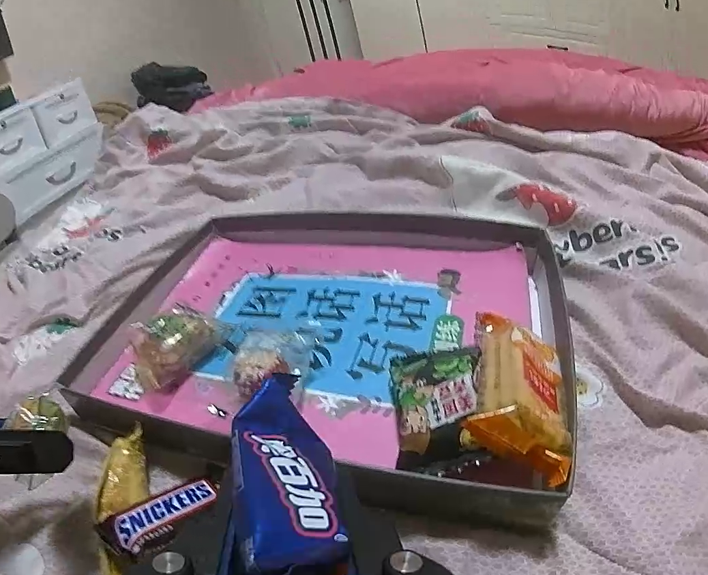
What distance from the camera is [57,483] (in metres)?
0.188

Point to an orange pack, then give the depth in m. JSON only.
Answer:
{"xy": [519, 389], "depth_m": 0.160}

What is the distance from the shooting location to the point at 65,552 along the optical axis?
0.151 meters

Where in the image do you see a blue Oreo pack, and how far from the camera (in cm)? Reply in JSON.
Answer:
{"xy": [289, 485], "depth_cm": 8.3}

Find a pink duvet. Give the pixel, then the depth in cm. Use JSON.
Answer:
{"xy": [567, 89], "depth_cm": 61.0}

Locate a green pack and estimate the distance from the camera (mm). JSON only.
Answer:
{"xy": [437, 396], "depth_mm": 187}

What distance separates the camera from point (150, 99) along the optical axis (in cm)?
189.3

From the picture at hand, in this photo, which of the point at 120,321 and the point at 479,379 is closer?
the point at 479,379

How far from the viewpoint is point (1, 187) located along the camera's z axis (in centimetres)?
100.7

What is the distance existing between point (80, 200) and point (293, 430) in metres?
0.676

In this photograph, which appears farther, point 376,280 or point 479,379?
point 376,280

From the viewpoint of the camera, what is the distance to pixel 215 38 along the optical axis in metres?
2.541

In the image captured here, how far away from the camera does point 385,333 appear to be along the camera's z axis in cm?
26.7

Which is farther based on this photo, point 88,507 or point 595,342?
point 595,342

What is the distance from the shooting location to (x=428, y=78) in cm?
68.2

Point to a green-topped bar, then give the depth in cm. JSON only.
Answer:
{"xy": [173, 345], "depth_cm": 24.5}

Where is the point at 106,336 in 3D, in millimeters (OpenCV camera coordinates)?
(-182, 30, 269)

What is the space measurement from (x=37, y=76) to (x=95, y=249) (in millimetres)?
1730

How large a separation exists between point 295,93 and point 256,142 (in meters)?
0.226

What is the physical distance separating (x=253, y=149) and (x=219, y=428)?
475 millimetres

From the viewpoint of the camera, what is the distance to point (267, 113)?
65.4 centimetres

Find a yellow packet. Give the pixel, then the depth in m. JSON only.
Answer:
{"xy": [122, 478], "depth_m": 0.172}

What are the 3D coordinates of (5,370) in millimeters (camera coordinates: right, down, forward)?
(-318, 61, 283)
